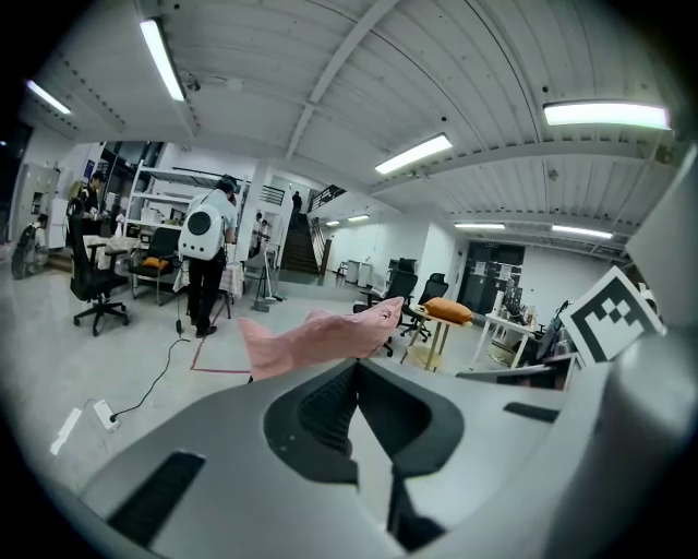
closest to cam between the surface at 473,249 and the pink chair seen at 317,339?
The pink chair seen at 317,339
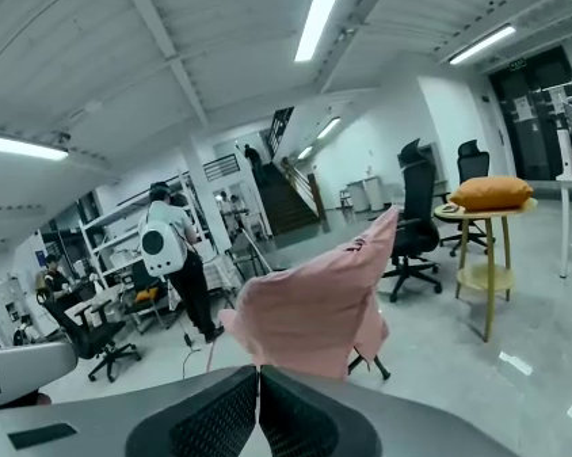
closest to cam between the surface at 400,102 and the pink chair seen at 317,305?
The pink chair seen at 317,305
